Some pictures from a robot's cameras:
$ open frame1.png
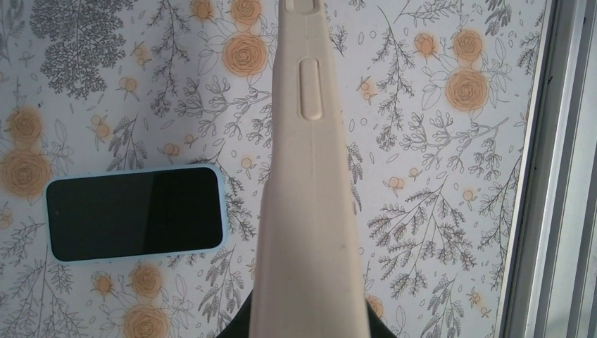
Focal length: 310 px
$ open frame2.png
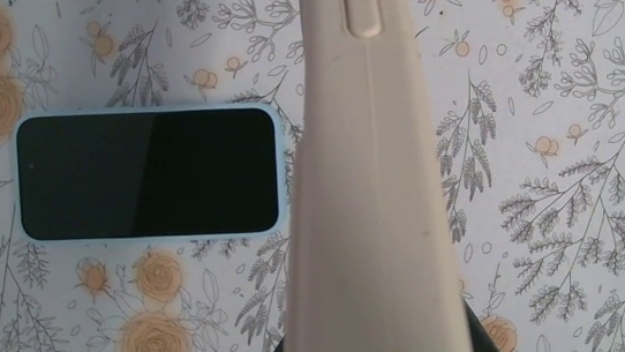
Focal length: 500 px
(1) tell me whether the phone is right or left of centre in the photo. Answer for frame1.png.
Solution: left
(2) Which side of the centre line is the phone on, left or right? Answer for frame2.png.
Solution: left
